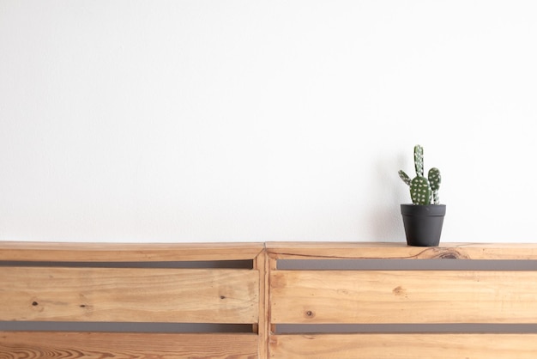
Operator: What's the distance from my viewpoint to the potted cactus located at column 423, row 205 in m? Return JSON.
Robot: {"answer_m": 1.43}
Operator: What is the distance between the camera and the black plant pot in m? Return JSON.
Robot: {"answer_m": 1.43}
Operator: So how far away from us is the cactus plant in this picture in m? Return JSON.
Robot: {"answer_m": 1.43}
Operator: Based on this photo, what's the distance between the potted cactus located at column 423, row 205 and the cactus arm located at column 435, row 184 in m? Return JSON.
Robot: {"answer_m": 0.06}
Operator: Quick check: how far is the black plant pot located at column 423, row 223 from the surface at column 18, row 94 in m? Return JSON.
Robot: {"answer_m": 0.79}
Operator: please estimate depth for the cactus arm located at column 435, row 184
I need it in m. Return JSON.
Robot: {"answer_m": 1.46}
